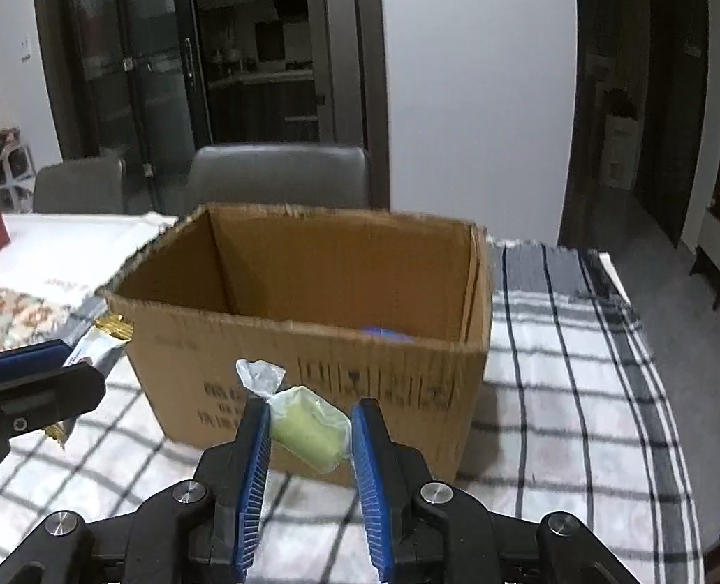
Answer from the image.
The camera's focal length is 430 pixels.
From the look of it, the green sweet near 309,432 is 11.8 cm from the camera.
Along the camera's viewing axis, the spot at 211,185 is 75.3 cm out.
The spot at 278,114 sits 330.2 cm from the camera.
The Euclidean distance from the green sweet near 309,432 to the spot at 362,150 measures 63.1 cm.
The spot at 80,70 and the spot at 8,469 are 196.9 cm apart.
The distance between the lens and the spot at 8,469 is 27.0 cm.
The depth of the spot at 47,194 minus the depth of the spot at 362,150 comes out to 16.2 cm.
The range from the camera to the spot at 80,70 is 149.5 cm.
